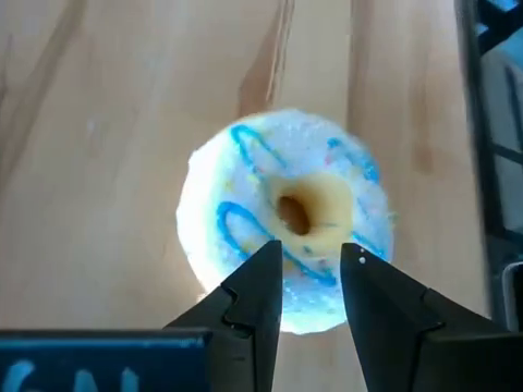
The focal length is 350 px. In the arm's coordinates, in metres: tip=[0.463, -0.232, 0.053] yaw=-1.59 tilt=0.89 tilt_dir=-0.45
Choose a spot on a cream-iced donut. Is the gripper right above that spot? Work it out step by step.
Cream-iced donut: at (281, 184)
Spot straight below the gripper: (306, 266)
Error right in the image ≈ -0.009 m
Error up in the image ≈ 0.029 m
Image right, in the arm's axes = (cos(yaw), sin(yaw)) = (cos(-1.59), sin(-1.59)) = (-0.019, -1.000)
Image up, in the arm's axes = (-sin(yaw), cos(yaw)) = (1.000, -0.019)
Move = error right × image right + error up × image up = -0.009 × (-0.019, -1.000) + 0.029 × (1.000, -0.019) = (0.029, 0.008) m
New position = tip + move = (0.463, -0.232) + (0.029, 0.008) = (0.492, -0.224) m
Length of the move = √(0.029² + 0.008²) = 0.030 m
Lined up (within 0.02 m)? 0.030 ≥ 0.02, so no
